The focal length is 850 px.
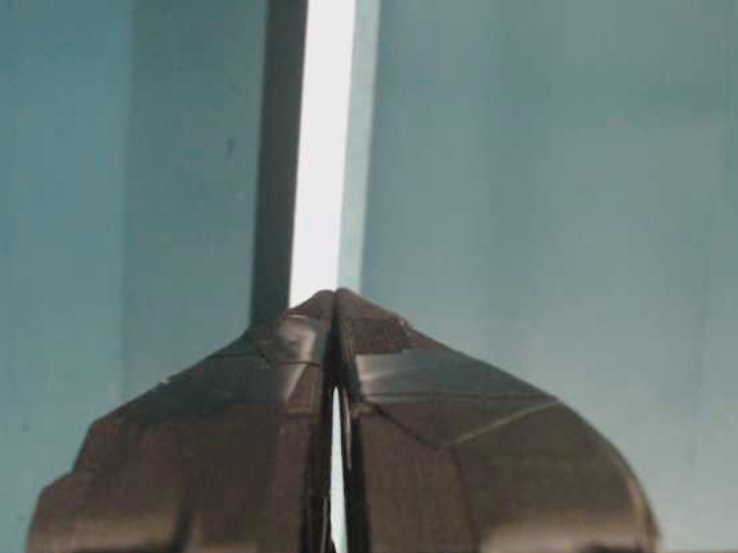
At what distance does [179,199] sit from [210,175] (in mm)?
15

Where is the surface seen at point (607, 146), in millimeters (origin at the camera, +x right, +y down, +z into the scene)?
(89, -49, 319)

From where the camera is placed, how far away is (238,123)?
318 mm

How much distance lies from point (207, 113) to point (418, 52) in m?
0.082

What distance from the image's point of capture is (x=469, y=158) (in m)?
0.317

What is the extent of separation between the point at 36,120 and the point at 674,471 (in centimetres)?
27.7

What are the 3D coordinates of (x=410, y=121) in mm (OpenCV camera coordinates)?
(16, -58, 317)

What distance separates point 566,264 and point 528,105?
2.42 inches

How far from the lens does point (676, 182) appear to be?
0.322 meters

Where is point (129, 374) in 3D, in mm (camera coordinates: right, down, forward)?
(-91, 37, 316)

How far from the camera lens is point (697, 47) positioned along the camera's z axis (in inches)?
12.51

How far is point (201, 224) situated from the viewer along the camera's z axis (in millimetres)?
321

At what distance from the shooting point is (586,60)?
315 mm

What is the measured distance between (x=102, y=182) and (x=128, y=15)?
0.061 meters

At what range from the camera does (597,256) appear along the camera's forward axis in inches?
12.75

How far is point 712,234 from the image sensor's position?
12.81 inches

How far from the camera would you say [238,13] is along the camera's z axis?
1.015 ft

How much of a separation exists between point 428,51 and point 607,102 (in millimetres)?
70
